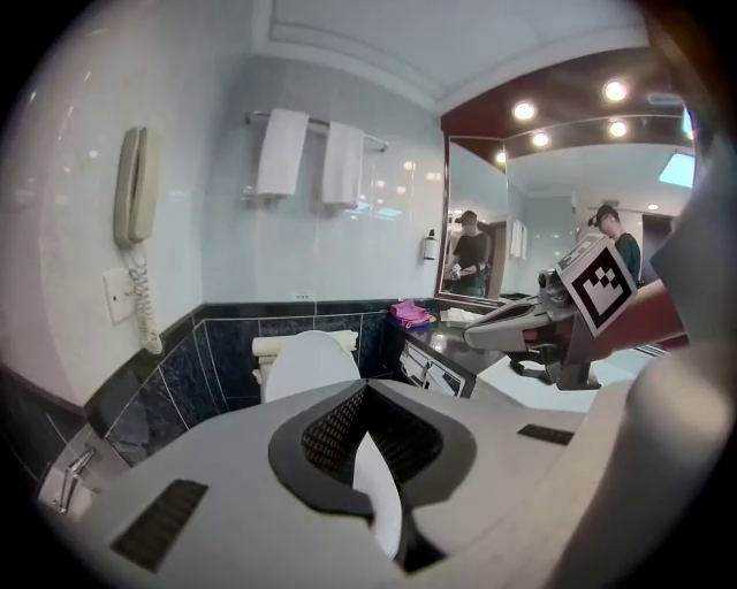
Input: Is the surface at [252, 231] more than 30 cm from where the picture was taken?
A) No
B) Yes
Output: B) Yes
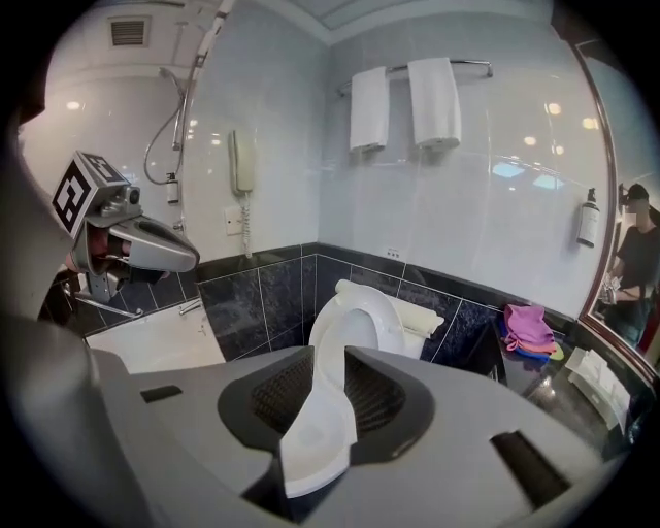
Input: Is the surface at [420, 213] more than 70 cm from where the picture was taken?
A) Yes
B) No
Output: B) No
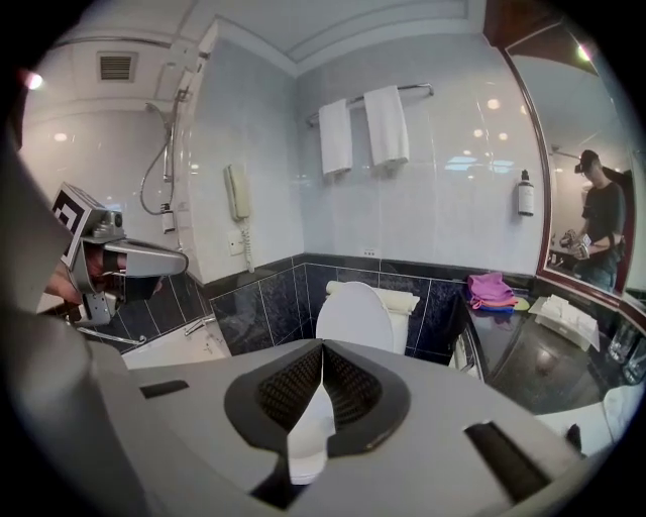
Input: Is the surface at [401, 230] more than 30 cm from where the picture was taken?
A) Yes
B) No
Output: A) Yes
